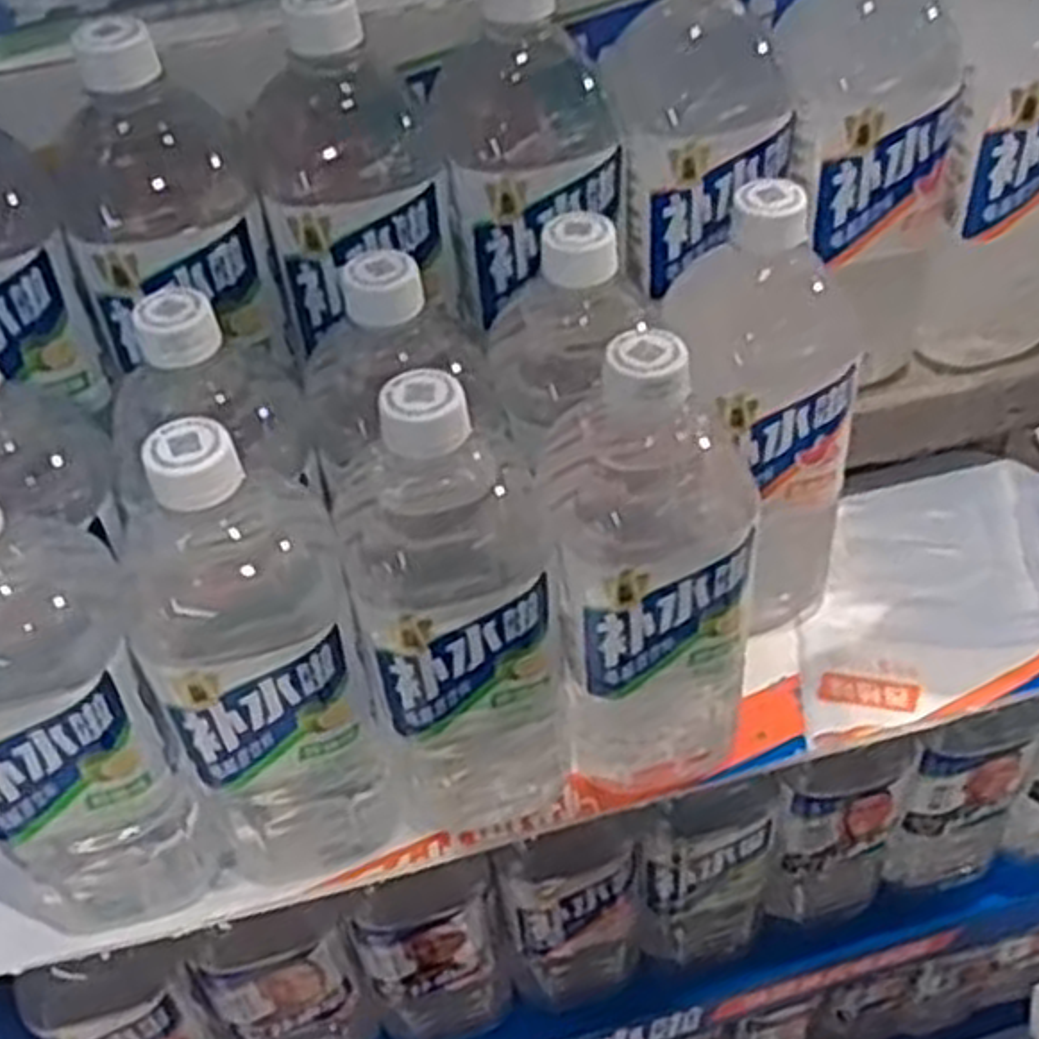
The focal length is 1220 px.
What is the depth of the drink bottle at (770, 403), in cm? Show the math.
Edges: (792, 180), (753, 634)
Real span ~ 21.2 cm
Span in pixels = sqrt((792 - 753)**2 + (634 - 180)**2) = 456 px
Depth = focal length * real span / span in pixels = 1220 * 21.2 / 456 = 56.7 cm
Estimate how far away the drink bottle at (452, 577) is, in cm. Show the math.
Edges: (407, 369), (512, 827)
Real span ~ 19.3 cm
Span in pixels = sqrt((512 - 407)**2 + (827 - 369)**2) = 470 px
Depth = focal length * real span / span in pixels = 1220 * 19.3 / 470 = 50.1 cm
